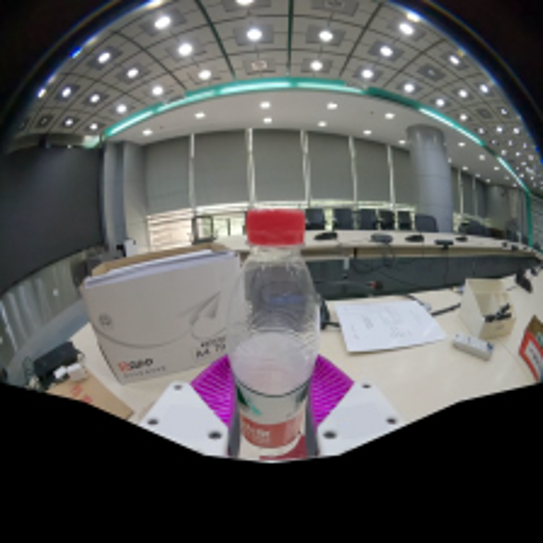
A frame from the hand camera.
closer to camera: the spot at (127, 212) or the spot at (153, 323)? Answer: The spot at (153, 323)
The spot at (192, 136) — depth? Give it in meters. Answer: 4.09 m
depth of the spot at (195, 175) relative to the spot at (439, 296), how much more
Give it in meters. Answer: 3.80 m
